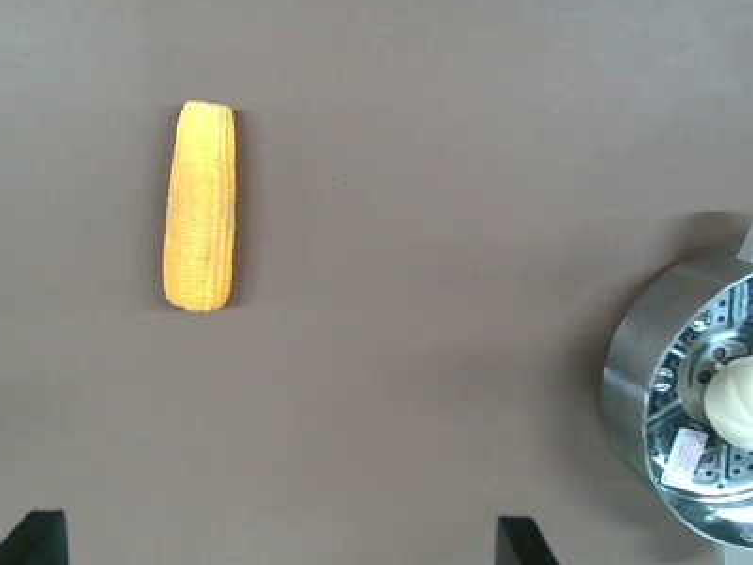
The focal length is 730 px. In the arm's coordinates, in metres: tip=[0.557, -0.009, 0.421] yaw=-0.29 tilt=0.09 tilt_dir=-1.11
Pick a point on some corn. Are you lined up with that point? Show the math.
Corn: at (200, 222)
Spot straight below the gripper: (286, 249)
Gap right in the image ≈ -0.060 m
Gap up in the image ≈ 0.028 m
Image right, in the arm's axes = (cos(yaw), sin(yaw)) = (cos(-0.29), sin(-0.29)) = (0.958, -0.286)
Image up, in the arm's axes = (-sin(yaw), cos(yaw)) = (0.286, 0.958)
Move = gap right × image right + gap up × image up = -0.060 × (0.958, -0.286) + 0.028 × (0.286, 0.958) = (-0.049, 0.044) m
New position = tip + move = (0.557, -0.009) + (-0.049, 0.044) = (0.508, 0.035) m
Length of the move = √((-0.049)² + 0.044²) = 0.066 m
Lined up (within 0.02 m)? 0.066 ≥ 0.02, so no
